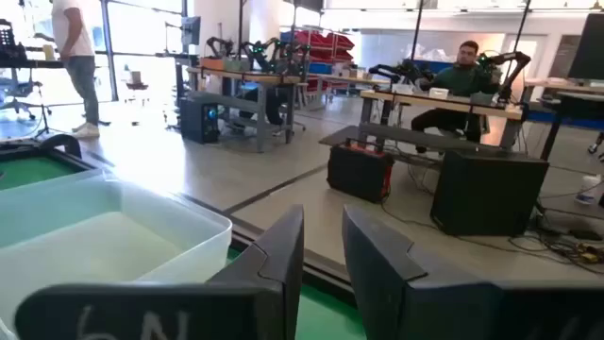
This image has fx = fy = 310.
Operator: What is the distance between the surface at (433, 16) and the surface at (237, 240), measured point to point in m? Format: JSON
Robot: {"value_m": 5.62}
Operator: Which is at less depth: the surface at (217, 70) or the surface at (98, 197)? Format: JSON
Robot: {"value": "surface at (98, 197)"}
Operator: the surface at (274, 59) further from lens than the surface at (487, 178)
Format: JSON
Robot: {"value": true}
Operator: Estimate depth: the surface at (237, 240). (in m) Format: JSON
Robot: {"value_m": 0.39}
Operator: The surface at (203, 107) and the surface at (433, 16): which of them is farther from the lens? Format: JSON
Robot: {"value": "surface at (433, 16)"}
